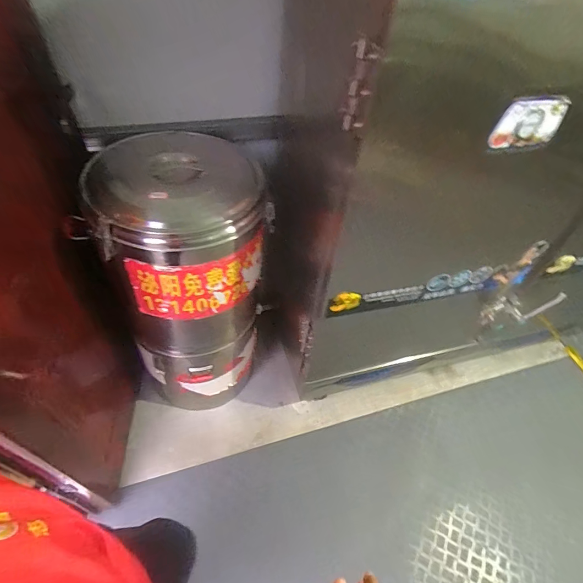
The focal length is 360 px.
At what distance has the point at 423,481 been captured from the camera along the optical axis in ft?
4.25

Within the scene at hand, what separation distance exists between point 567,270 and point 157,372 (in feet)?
4.32

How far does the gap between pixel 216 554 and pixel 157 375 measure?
1.948ft

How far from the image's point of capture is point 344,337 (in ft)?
4.28

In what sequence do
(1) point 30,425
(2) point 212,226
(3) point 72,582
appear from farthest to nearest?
(1) point 30,425 → (2) point 212,226 → (3) point 72,582

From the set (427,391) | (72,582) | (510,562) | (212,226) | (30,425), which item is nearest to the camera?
(72,582)

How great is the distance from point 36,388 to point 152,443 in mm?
447

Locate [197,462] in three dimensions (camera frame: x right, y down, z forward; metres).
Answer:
(-0.332, 0.607, 1.278)

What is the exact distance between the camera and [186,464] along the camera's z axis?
4.166 ft

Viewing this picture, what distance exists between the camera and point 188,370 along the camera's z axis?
113.2 cm

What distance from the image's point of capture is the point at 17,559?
223 mm

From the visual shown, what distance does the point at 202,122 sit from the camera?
1016mm

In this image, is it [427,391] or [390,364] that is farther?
[427,391]

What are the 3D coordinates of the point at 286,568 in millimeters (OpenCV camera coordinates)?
(-16, 869, 1129)

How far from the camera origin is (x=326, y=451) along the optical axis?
1.34 m

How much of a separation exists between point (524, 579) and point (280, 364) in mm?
1030

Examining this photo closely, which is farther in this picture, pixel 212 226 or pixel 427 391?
pixel 427 391

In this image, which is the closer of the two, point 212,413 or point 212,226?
point 212,226

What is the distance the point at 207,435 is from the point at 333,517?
1.698 ft

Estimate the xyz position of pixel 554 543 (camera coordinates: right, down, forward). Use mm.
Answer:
(882, 845, 1211)

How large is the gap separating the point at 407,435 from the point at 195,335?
91.4 cm

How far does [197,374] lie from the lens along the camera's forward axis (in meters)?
1.16

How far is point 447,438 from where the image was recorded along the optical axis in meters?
1.40
